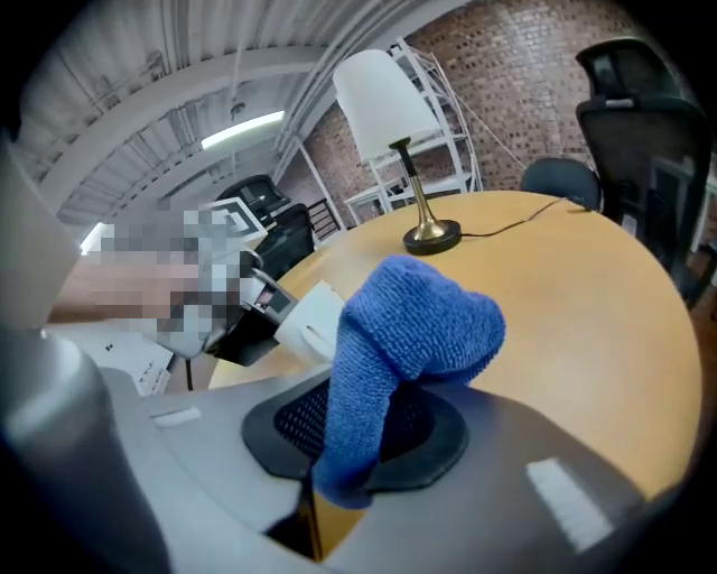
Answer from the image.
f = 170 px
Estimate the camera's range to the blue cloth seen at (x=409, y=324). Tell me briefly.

Somewhere near 2.5 inches.

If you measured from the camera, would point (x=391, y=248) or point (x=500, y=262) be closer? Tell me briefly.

Point (x=500, y=262).

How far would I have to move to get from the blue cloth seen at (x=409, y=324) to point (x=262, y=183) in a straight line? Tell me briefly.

Somewhere around 34.6 inches.

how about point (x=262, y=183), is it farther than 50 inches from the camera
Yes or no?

No.

